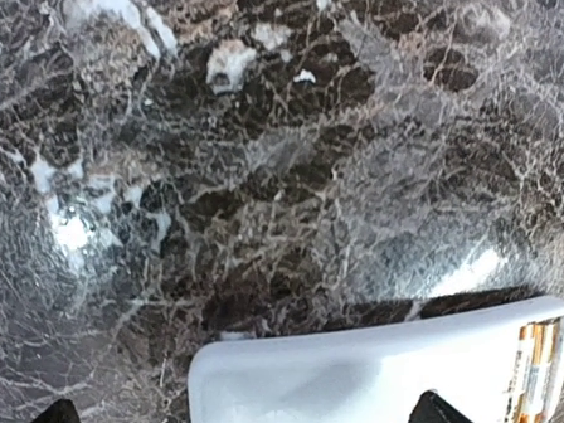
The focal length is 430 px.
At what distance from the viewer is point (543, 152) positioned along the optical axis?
0.13m

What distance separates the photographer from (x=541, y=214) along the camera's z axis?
0.445 ft

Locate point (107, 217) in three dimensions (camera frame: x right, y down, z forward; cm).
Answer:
(-5.2, 0.2, 12.2)

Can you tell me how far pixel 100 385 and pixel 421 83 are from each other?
143 millimetres

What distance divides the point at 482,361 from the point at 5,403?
0.543ft

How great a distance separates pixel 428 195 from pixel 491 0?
0.07 metres

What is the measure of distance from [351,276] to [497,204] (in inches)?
2.19

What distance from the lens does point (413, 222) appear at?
0.13 meters

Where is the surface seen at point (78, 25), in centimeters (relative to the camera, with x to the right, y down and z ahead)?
(-6.2, -5.7, 11.4)

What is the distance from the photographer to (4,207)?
0.387ft

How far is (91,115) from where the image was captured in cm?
11.8

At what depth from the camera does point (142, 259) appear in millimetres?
124

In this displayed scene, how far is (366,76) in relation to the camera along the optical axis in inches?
4.89

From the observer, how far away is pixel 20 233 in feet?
0.39

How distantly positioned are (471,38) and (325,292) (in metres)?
0.10

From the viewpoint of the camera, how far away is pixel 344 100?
4.90 inches

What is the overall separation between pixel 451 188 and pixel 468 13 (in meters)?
0.06

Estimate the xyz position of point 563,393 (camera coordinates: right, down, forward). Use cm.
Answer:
(12.1, 7.7, 14.7)
